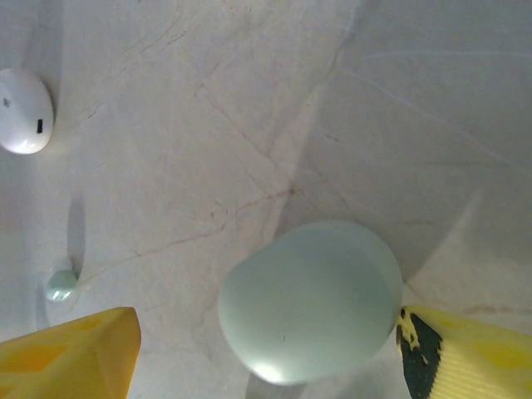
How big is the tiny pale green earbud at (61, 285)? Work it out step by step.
True size ~ 1.9 cm
Edges: (61, 270), (61, 300)
Size in the image = 300 - 270 = 30 px
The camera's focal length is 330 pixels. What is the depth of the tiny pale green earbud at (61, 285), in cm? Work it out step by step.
Distance = focal length * true size / size in the image = 330 * 1.9 / 30 = 20.9 cm
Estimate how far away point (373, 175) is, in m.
0.101
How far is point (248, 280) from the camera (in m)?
0.100
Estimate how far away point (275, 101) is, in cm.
11.6
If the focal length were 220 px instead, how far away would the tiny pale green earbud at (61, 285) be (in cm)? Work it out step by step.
Distance = focal length * true size / size in the image = 220 * 1.9 / 30 = 13.9 cm
